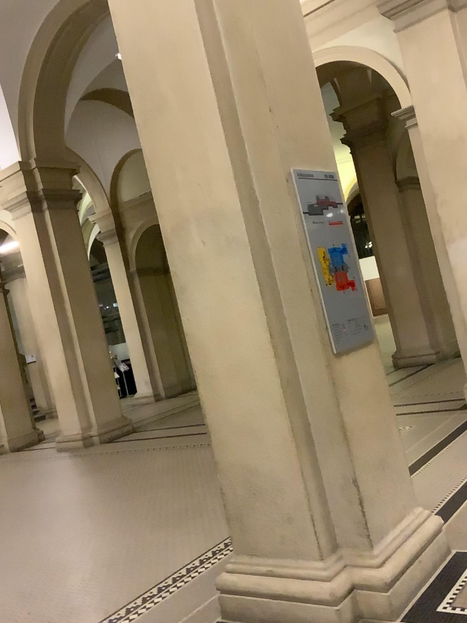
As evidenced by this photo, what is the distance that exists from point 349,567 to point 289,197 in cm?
174

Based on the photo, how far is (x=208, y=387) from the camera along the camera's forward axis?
3231 millimetres

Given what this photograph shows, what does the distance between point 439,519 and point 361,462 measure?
39.1 inches

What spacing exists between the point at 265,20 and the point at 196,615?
3006mm

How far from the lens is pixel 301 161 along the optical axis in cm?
314

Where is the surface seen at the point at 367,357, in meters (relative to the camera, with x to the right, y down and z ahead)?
(0.66, 0.23, 3.15)

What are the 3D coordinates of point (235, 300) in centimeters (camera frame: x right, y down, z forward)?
(1, -5, 304)

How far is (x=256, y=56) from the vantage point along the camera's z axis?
3.03 metres

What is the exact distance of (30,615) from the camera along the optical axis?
3769mm

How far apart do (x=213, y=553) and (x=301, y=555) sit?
122 centimetres

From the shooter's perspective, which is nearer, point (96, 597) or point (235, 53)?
point (235, 53)

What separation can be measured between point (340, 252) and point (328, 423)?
2.79ft

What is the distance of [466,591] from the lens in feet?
9.41

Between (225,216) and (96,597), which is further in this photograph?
(96,597)

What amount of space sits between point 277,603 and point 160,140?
2292 mm

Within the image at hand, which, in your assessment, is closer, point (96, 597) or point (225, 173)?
point (225, 173)

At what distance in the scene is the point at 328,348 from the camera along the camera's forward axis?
9.94 ft

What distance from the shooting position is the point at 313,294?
301 centimetres

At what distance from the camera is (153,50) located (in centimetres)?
314

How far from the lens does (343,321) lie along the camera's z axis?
3128 millimetres

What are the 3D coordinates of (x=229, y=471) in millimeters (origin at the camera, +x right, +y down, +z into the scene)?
(-22, 800, 3219)
